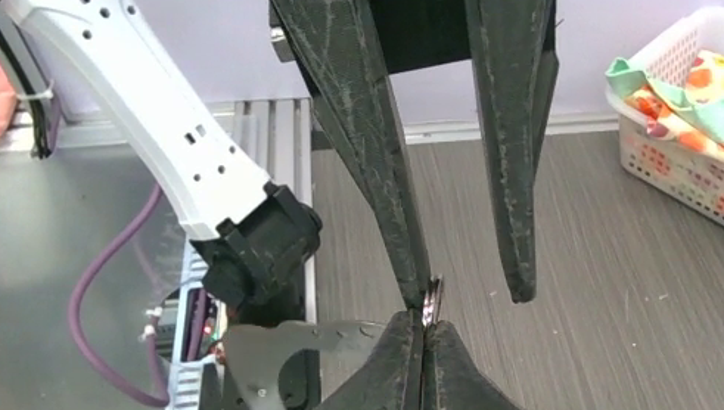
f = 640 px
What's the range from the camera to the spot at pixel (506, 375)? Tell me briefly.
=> The depth of the spot at pixel (506, 375) is 0.543 meters.
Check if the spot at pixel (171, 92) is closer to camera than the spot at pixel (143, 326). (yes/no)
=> yes
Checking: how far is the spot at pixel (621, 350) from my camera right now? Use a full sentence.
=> The estimated depth of the spot at pixel (621, 350) from the camera is 0.551 meters.
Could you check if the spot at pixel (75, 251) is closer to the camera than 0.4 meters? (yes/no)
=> no
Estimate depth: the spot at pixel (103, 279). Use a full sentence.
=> The range from the camera to the spot at pixel (103, 279) is 0.641 meters.
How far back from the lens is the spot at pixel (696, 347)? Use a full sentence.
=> The photo places the spot at pixel (696, 347) at a depth of 0.547 meters.
